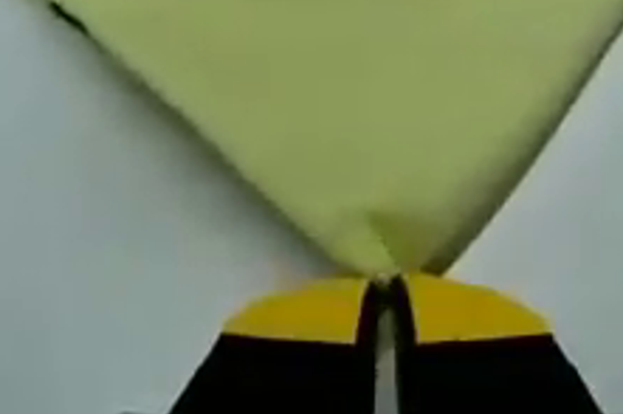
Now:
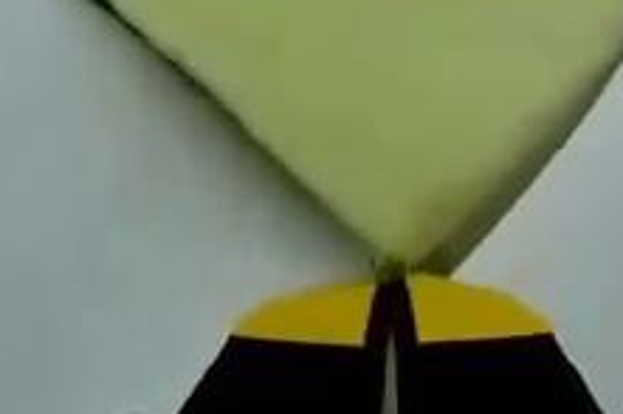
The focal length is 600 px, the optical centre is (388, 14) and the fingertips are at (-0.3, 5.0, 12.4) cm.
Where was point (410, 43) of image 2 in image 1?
[385, 59]
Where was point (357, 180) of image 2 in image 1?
[329, 201]
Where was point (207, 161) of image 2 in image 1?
[185, 182]
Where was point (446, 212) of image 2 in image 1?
[425, 226]
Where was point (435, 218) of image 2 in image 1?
[412, 233]
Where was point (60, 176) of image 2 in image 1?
[41, 199]
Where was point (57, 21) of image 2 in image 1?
[30, 36]
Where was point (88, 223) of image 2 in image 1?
[72, 247]
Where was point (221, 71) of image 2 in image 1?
[191, 93]
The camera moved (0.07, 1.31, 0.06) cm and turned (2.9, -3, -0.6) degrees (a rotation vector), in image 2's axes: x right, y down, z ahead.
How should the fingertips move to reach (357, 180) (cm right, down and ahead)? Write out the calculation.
Match in image 1: (329, 201)
Lens distortion: small
Corrected for the turn = (329, 201) rotated by (-2.9, 3, 0.6) degrees = (358, 234)
Shift in y = 234 - 180 = 54 px
Pixels from centre = 234 - 14 = 220 px
Depth = (focal length × move down - pixels from centre × move ahead) / shift = (600 × 1.31 - 220 × 0.06) / 54 = (786 - 13.2) / 54 = 772.8 / 54 = 14.3 cm
Right of the camera ≈ -0.8 cm
Down from the camera ≈ 4.1 cm
From the fingertips = (right, down, depth) - fingertips = (-0.8, 4.1, 14.3) - (-0.3, 5.0, 12.4) = (-0.5, -0.9, 1.9) cm
Between the fingers? no
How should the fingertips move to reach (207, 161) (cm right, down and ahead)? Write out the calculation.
Match in image 1: (185, 182)
Lens distortion: noticeable, but triangulation still works here
Corrected for the turn = (185, 182) rotated by (-2.9, 3, 0.6) degrees = (215, 210)
Shift in y = 210 - 161 = 49 px
Pixels from centre = 210 - 14 = 196 px
Depth = (focal length × move down - pixels from centre × move ahead) / shift = (600 × 1.31 - 196 × 0.06) / 49 = (786 - 11.76) / 49 = 774.24 / 49 = 15.8 cm
Right of the camera ≈ -5.0 cm
Down from the camera ≈ 4.1 cm
From the fingertips = (right, down, depth) - fingertips = (-5.0, 4.1, 15.8) - (-0.3, 5.0, 12.4) = (-4.7, -0.9, 3.4) cm
Between the fingers? no
